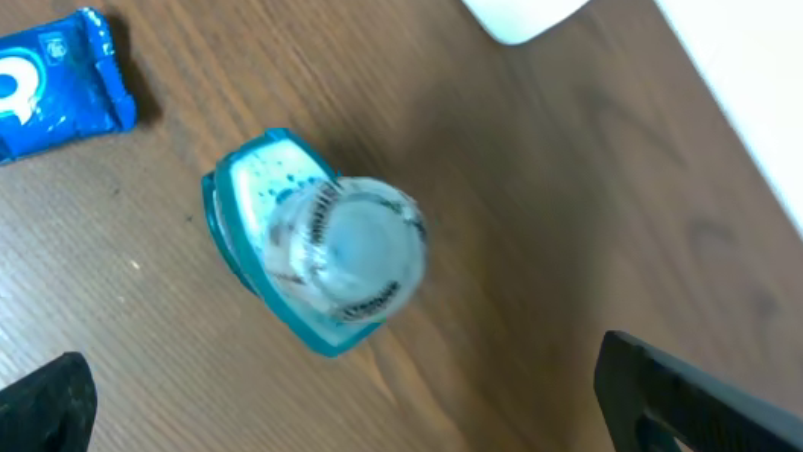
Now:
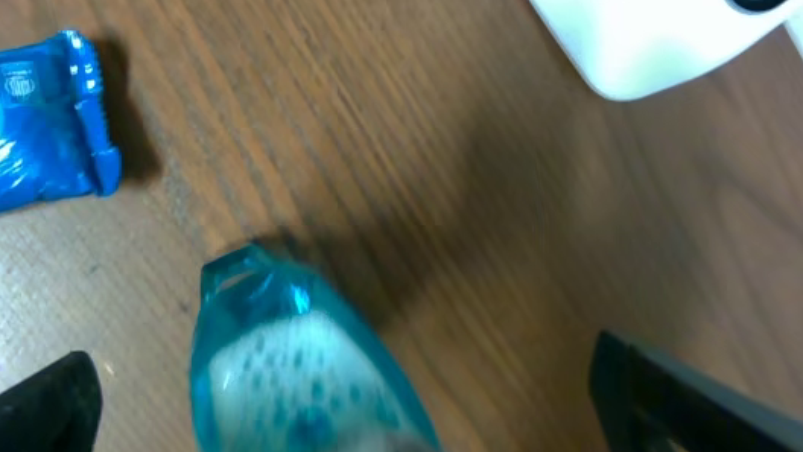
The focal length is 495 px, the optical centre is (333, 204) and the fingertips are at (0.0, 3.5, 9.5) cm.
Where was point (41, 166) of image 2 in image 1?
[76, 110]
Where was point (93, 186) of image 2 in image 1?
[115, 124]
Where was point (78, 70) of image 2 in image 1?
[94, 38]
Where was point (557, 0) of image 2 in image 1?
out of view
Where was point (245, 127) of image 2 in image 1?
[224, 78]
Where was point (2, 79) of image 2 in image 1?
[44, 45]
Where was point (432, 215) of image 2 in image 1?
[373, 138]
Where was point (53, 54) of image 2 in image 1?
[76, 26]
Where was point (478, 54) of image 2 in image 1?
[401, 14]
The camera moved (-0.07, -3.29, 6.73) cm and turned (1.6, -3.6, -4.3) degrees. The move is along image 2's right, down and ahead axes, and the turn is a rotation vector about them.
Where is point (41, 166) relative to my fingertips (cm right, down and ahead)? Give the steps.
Same point in image 1: (76, 110)
Lens distortion: small
Without the rotation = (76, 110) rotated by (-1.6, 3.6, 4.3) degrees = (122, 110)
Shift in x = 122 - 41 = 81 px
Pixels from centre = 122 - 333 = -211 px
Depth = (focal length × move right - pixels from centre × move ahead) / shift = (495 × (-0.07) - (-211) × 6.73) / 81 = (-34.65 - (-1420.03)) / 81 = 1385.38 / 81 = 17.1 cm
Right of the camera = (x - centre x) × depth / focal length = (41 - 333) × 17.1 / 495 = -10.1 cm
Down from the camera = (y - centre y) × depth / focal length = (166 - 204) × 17.1 / 495 = -1.3 cm
From the fingertips = (right, down, depth) - fingertips = (-10.1, -1.3, 17.1) - (0.0, 3.5, 9.5) = (-10.1, -4.8, 7.6) cm
Would closing now pinch that exact spot? no
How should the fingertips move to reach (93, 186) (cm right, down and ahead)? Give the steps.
Same point in image 1: (115, 124)
Lens distortion: small
Without the rotation = (115, 124) rotated by (-1.6, 3.6, 4.3) degrees = (158, 125)
Shift in x = 158 - 93 = 65 px
Pixels from centre = 158 - 333 = -175 px
Depth = (focal length × move right - pixels from centre × move ahead) / shift = (495 × (-0.07) - (-175) × 6.73) / 65 = (-34.65 - (-1177.75)) / 65 = 1143.1 / 65 = 17.6 cm
Right of the camera = (x - centre x) × depth / focal length = (93 - 333) × 17.6 / 495 = -8.5 cm
Down from the camera = (y - centre y) × depth / focal length = (186 - 204) × 17.6 / 495 = -0.6 cm
From the fingertips = (right, down, depth) - fingertips = (-8.5, -0.6, 17.6) - (0.0, 3.5, 9.5) = (-8.5, -4.1, 8.1) cm
Would closing now pinch that exact spot? no
